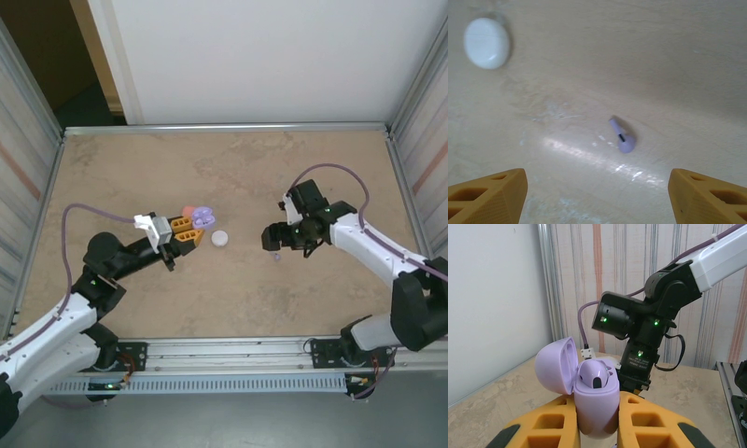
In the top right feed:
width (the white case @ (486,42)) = 4.9cm
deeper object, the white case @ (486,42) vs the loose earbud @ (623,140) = The white case
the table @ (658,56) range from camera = 14.8cm
